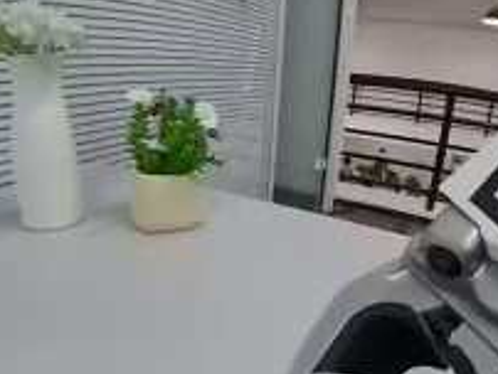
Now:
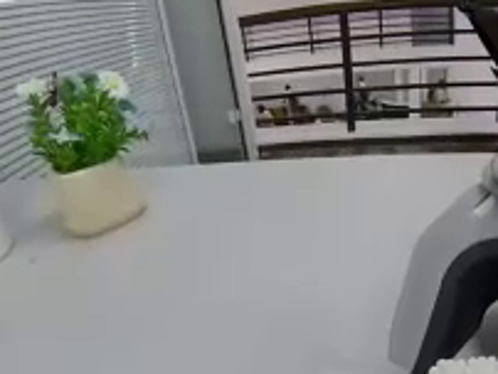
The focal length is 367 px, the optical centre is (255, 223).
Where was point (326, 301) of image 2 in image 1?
hidden
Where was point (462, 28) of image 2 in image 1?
out of view
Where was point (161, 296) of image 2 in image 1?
[186, 300]
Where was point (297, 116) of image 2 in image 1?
[382, 181]
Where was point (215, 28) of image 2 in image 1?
[326, 78]
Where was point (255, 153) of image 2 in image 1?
[329, 204]
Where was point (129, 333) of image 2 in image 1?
[149, 319]
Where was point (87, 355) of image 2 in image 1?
[110, 324]
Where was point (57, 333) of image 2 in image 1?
[94, 299]
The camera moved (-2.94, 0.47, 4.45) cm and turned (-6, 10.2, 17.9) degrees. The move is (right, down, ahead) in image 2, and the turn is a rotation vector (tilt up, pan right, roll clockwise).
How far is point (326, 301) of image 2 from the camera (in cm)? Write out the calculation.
In image 1: hidden, so can't triangulate
Depth ≈ 26.9 cm
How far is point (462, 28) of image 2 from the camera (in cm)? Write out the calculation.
In image 1: out of view, so can't triangulate
Depth ≈ 255.6 cm
